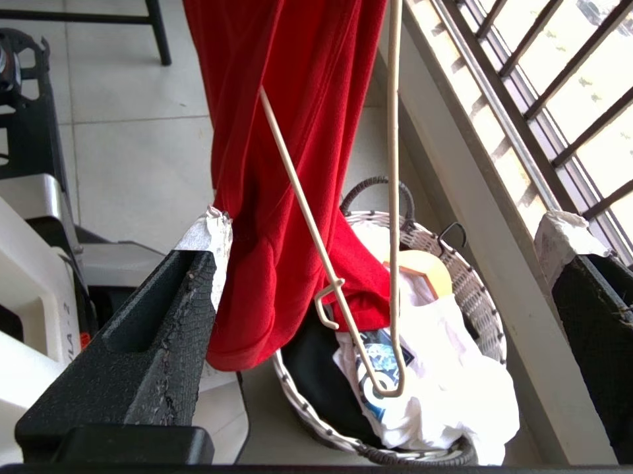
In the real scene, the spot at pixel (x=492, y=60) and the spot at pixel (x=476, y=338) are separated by 68.3 centimetres, point to point.
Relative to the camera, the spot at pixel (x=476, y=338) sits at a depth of 69.7 centimetres.
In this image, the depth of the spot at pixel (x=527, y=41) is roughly 88.1 centimetres.
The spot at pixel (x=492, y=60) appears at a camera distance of 99.1 centimetres.
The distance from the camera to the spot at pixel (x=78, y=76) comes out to 118.8 centimetres.
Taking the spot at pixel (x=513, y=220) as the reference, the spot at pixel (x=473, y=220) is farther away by 14.7 centimetres.
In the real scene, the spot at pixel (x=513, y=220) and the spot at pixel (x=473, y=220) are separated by 15.0 centimetres, point to point.
